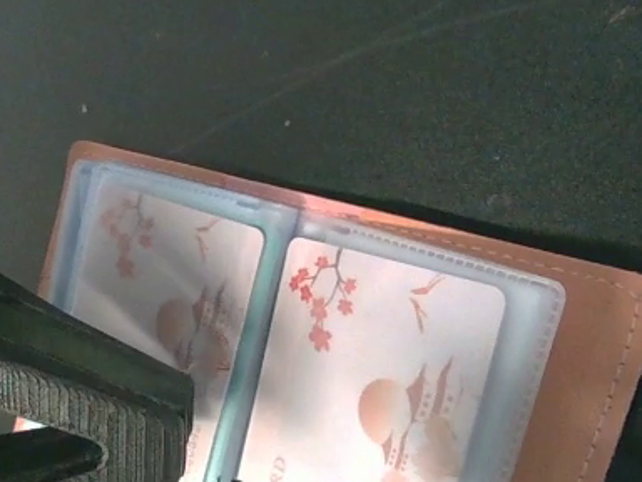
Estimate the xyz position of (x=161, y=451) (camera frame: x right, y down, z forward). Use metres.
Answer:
(-0.030, 0.039, 0.117)

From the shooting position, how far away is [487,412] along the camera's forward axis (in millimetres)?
117

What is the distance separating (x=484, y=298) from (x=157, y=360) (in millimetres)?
73

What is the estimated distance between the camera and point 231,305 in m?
0.15

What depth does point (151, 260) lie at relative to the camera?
0.16 m

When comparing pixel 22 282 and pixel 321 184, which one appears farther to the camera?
pixel 22 282

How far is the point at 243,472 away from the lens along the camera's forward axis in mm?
143

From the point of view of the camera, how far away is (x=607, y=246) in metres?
0.12

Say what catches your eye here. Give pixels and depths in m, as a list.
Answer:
- card holder (582, 395): 0.116 m

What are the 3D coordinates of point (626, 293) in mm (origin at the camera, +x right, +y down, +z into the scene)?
(51, 9, 115)

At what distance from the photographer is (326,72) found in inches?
6.13

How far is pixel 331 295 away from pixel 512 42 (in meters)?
0.06

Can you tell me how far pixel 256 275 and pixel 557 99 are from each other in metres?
0.07

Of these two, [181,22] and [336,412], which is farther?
[181,22]

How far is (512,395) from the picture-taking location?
0.381ft

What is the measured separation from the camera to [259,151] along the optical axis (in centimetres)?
16.3

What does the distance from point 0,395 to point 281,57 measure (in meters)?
0.10

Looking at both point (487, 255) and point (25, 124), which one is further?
point (25, 124)
